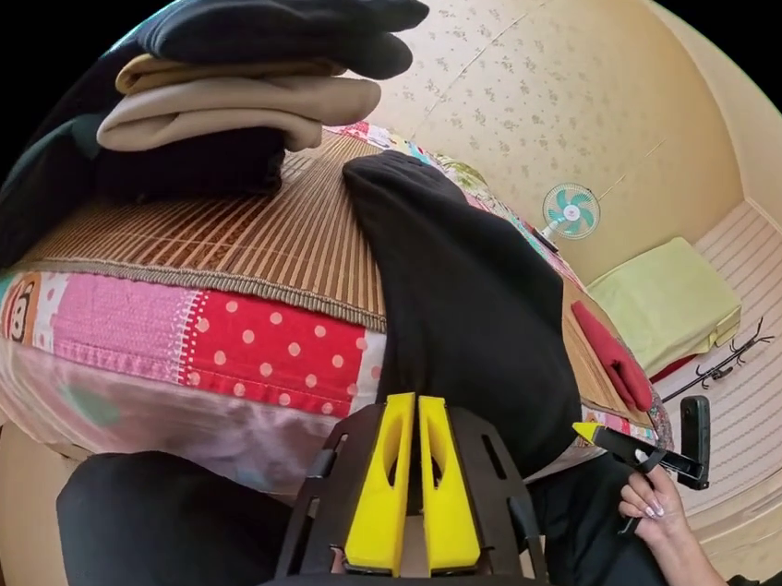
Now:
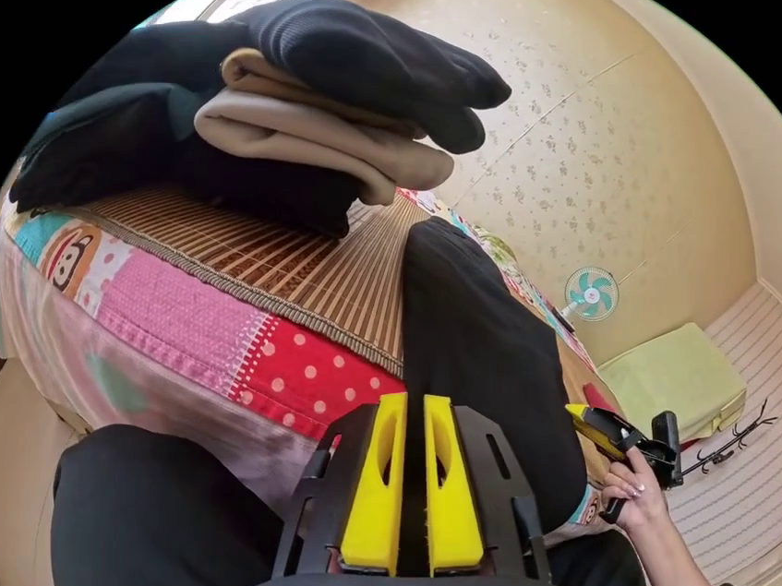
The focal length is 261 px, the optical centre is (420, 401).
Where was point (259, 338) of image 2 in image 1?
[192, 317]
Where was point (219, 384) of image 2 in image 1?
[167, 373]
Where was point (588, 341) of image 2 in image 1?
[574, 260]
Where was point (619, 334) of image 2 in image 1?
[605, 250]
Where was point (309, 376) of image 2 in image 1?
[248, 340]
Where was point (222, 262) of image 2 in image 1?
[150, 254]
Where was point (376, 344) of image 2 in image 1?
[315, 291]
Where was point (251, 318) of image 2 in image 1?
[181, 300]
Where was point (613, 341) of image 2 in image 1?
[600, 258]
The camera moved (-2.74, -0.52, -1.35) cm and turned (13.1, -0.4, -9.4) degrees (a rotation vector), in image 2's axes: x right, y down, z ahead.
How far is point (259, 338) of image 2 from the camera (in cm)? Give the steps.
In image 1: (192, 317)
Lens distortion: too large to triangulate
Estimated depth ≈ 14.0 cm
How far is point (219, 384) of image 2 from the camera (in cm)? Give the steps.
In image 1: (167, 373)
Lens distortion: too large to triangulate
Estimated depth ≈ 13.1 cm
